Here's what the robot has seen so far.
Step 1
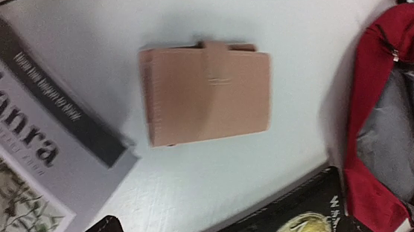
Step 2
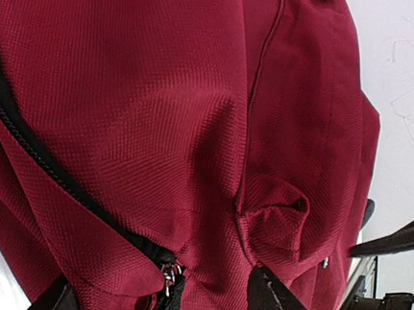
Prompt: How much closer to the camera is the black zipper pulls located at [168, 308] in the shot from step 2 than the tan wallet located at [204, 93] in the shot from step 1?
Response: 9.1cm

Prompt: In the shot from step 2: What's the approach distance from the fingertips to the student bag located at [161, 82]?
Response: 4.6cm

